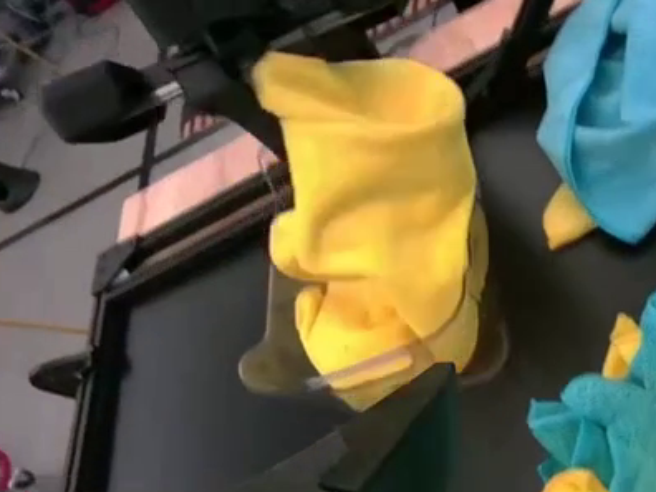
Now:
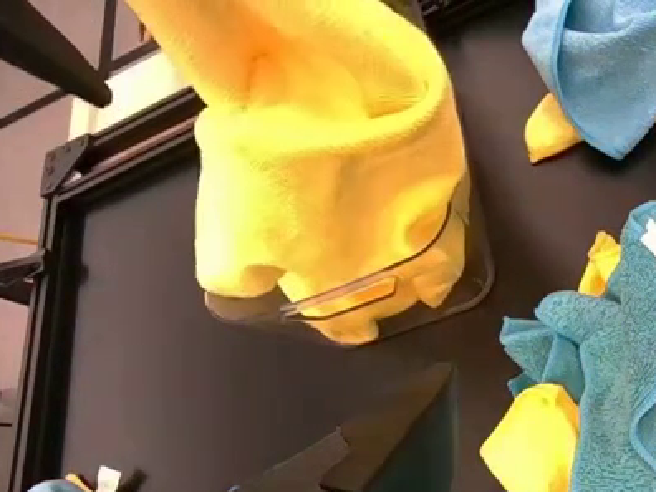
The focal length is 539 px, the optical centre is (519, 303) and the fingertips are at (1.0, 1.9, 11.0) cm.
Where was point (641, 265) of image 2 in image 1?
out of view
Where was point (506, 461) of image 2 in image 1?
out of view
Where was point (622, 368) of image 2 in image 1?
[649, 452]
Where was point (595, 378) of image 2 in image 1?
[624, 463]
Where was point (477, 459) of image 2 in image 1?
out of view
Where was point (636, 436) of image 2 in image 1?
out of view
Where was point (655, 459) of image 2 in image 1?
out of view
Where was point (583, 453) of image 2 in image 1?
out of view
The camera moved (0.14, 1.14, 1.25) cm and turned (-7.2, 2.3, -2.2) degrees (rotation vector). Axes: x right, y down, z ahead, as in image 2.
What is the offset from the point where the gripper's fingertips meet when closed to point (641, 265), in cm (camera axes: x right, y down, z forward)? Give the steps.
Match in image 1: out of view, so can't triangulate
Depth by eye: about 28.7 cm
Right of the camera = (x - centre x) * depth / focal length = (641 - 519) * 28.7 / 539 = 6.5 cm
Down from the camera = (y - centre y) * depth / focal length = (265 - 303) * 28.7 / 539 = -2.0 cm
From the fingertips = (right, down, depth) - fingertips = (6.5, -2.0, 28.7) - (1.0, 1.9, 11.0) = (5.5, -3.9, 17.7) cm
Would closing now pinch that exact spot? no
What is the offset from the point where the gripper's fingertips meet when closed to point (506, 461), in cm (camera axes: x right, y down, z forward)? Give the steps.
Match in image 1: out of view, so can't triangulate
Depth by eye: about 28.9 cm
Right of the camera = (x - centre x) * depth / focal length = (506 - 519) * 28.9 / 539 = -0.7 cm
Down from the camera = (y - centre y) * depth / focal length = (461 - 303) * 28.9 / 539 = 8.5 cm
From the fingertips = (right, down, depth) - fingertips = (-0.7, 8.5, 28.9) - (1.0, 1.9, 11.0) = (-1.7, 6.6, 17.9) cm
Would closing now pinch that exact spot? no
